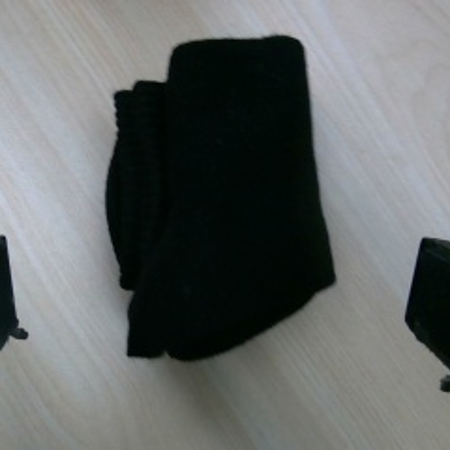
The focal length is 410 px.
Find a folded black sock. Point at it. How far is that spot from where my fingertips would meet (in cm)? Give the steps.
Where the fingertips would meet: pixel (205, 248), depth ~ 11.2 cm
Folded black sock: pixel (227, 197), depth ~ 12.1 cm
Forward = object depth - fingertip depth = 12.1 - 11.2 = 0.9 cm
Right of the fingertips ~ 0.7 cm
Down from the fingertips ~ -1.4 cm
Total distance = sqrt(forward**2 + right**2 + down**2) = sqrt(0.9**2 + 0.7**2 + (-1.4)**2) = 1.8 cm
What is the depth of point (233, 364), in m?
0.163
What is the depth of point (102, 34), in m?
0.171
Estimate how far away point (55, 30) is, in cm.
17.2
